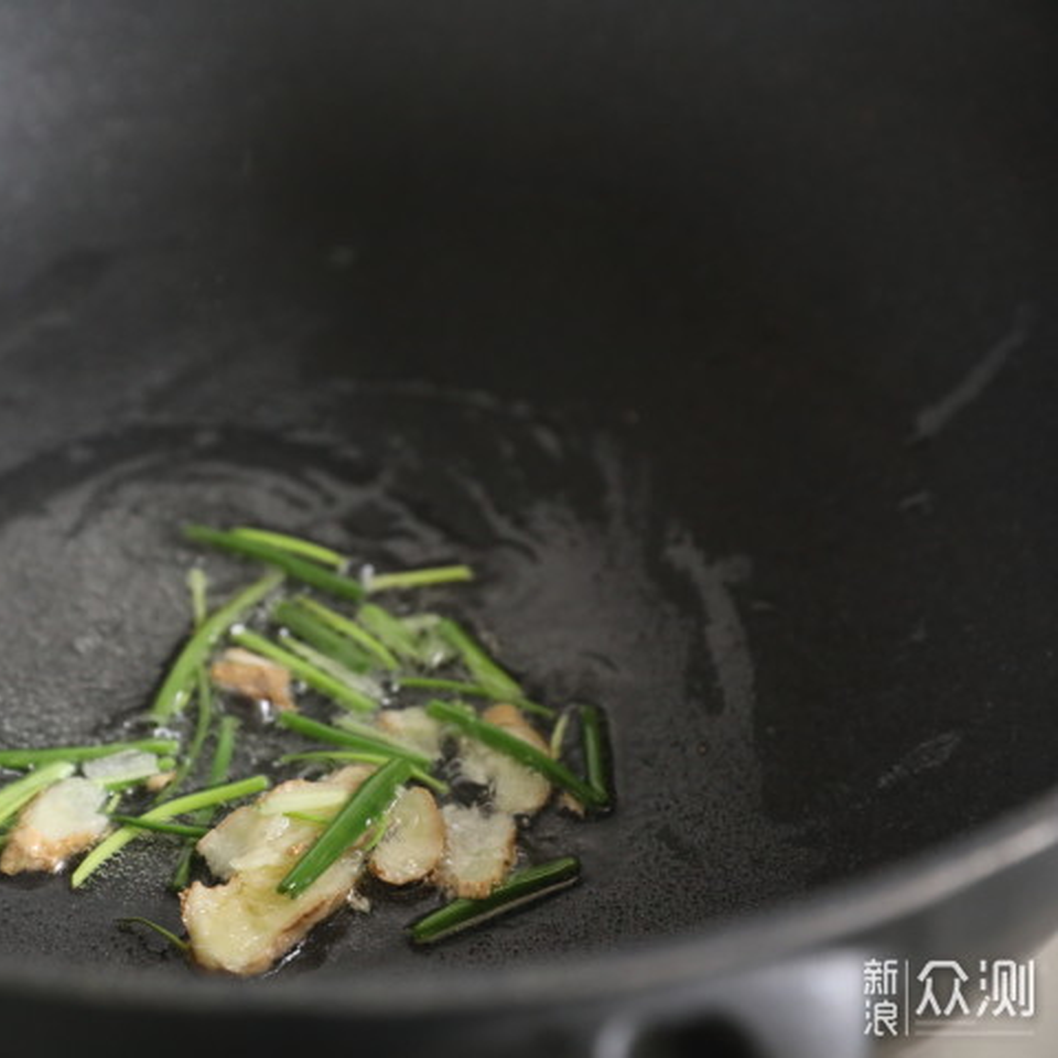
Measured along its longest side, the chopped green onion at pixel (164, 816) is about 4 centimetres.
